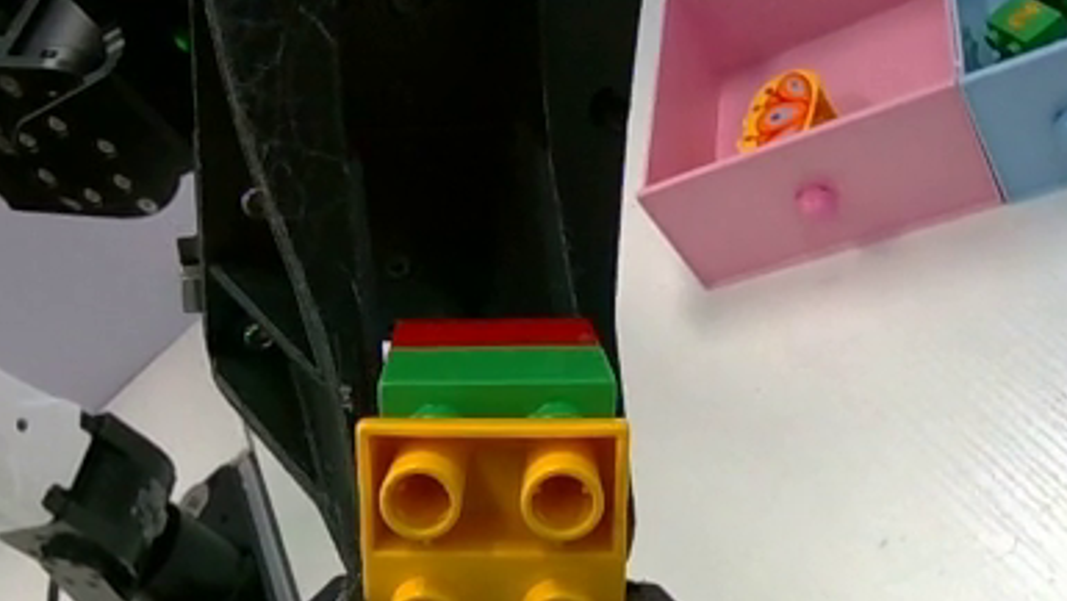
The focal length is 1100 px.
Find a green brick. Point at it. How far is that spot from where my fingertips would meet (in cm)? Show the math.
Where the fingertips would meet: pixel (495, 600), depth ≈ 14.9 cm
Green brick: pixel (500, 380), depth ≈ 13.9 cm
Ahead = object depth - fingertip depth = 13.9 - 14.9 = -1.0 cm
Right of the fingertips ≈ 0.1 cm
Down from the fingertips ≈ -2.9 cm
Straight-line distance = sqrt(ahead^2 + right^2 + down^2) = sqrt((-1.0)^2 + 0.1^2 + (-2.9)^2) = 3.1 cm
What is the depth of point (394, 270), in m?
0.227
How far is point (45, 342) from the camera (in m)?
0.845
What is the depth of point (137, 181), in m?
0.301
